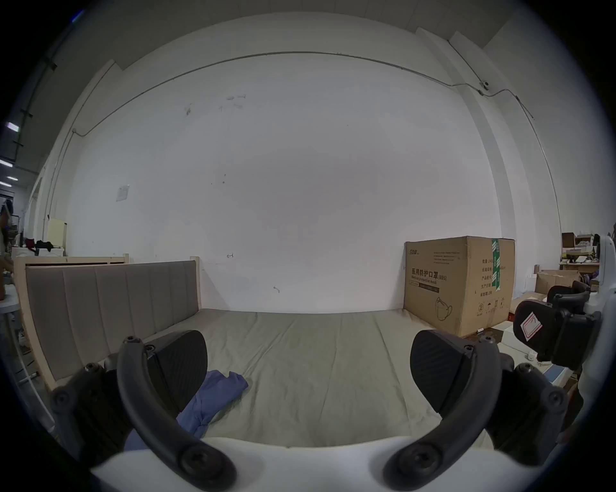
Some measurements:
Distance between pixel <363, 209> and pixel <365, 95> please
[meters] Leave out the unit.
1.16
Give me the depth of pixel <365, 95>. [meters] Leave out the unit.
1.27
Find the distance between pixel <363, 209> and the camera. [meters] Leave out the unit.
1.23
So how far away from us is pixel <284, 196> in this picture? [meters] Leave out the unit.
1.23
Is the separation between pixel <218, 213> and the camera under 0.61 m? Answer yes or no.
no
